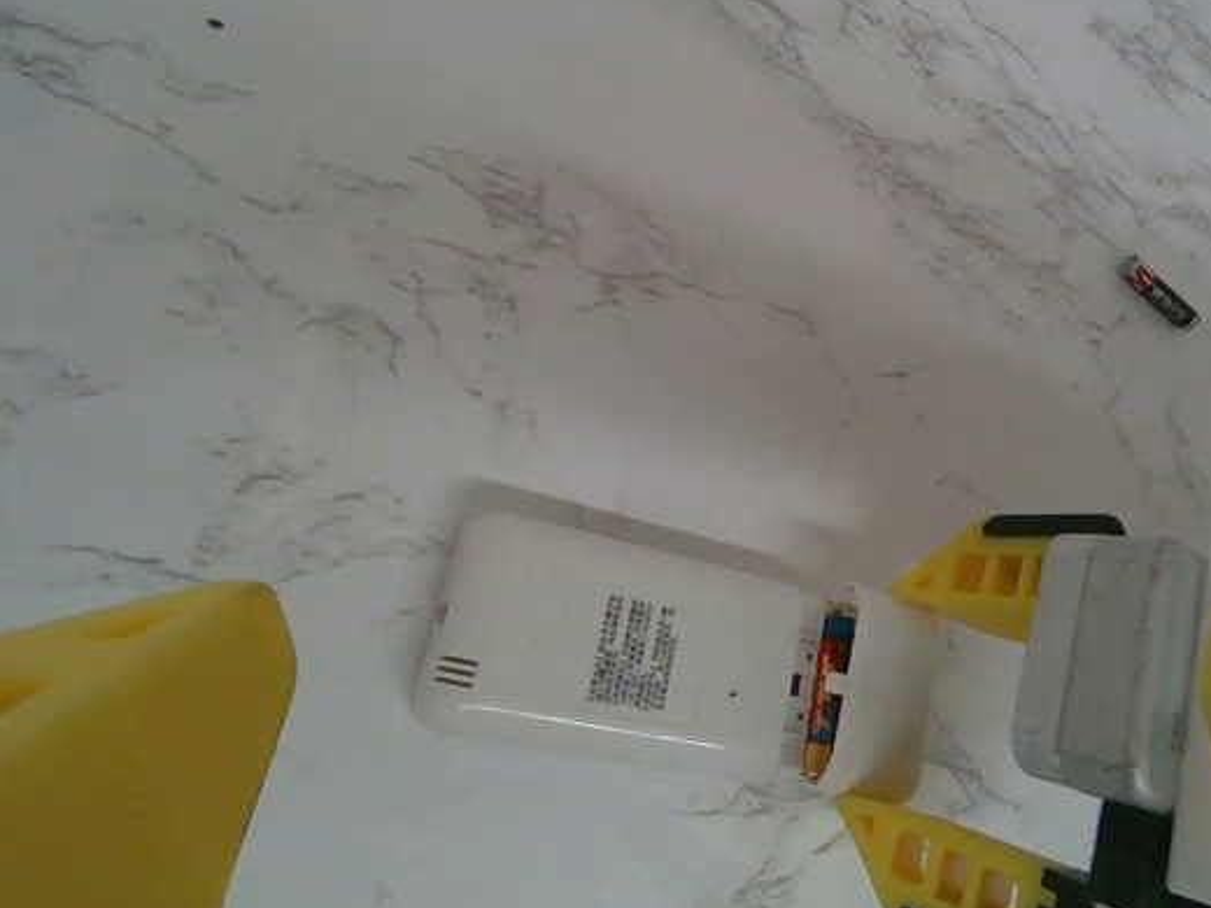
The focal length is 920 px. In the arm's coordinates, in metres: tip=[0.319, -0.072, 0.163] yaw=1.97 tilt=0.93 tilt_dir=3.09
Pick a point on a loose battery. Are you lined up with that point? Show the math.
Loose battery: at (1156, 292)
Going straight down, the gripper lands at: (451, 627)
Offset right in the image ≈ 0.274 m
Offset up in the image ≈ 0.136 m
Image right, in the arm's axes = (cos(yaw), sin(yaw)) = (cos(1.97), sin(1.97)) = (-0.389, 0.921)
Image up, in the arm's axes = (-sin(yaw), cos(yaw)) = (-0.921, -0.389)
Move = offset right × image right + offset up × image up = 0.274 × (-0.389, 0.921) + 0.136 × (-0.921, -0.389) = (-0.232, 0.199) m
New position = tip + move = (0.319, -0.072) + (-0.232, 0.199) = (0.087, 0.127) m
Distance to move = √((-0.232)² + 0.199²) = 0.306 m
Lined up (within 0.02 m)? 0.306 ≥ 0.02, so no
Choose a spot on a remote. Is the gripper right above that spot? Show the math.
Remote: at (613, 641)
Going straight down, the gripper lands at: (451, 627)
Offset right in the image ≈ 0.039 m
Offset up in the image ≈ -0.002 m
Image right, in the arm's axes = (cos(yaw), sin(yaw)) = (cos(1.97), sin(1.97)) = (-0.389, 0.921)
Image up, in the arm's axes = (-sin(yaw), cos(yaw)) = (-0.921, -0.389)
Move = offset right × image right + offset up × image up = 0.039 × (-0.389, 0.921) + (-0.002) × (-0.921, -0.389) = (-0.013, 0.037) m
New position = tip + move = (0.319, -0.072) + (-0.013, 0.037) = (0.306, -0.035) m
Distance to move = √((-0.013)² + 0.037²) = 0.039 m
Lined up (within 0.02 m)? 0.039 ≥ 0.02, so no
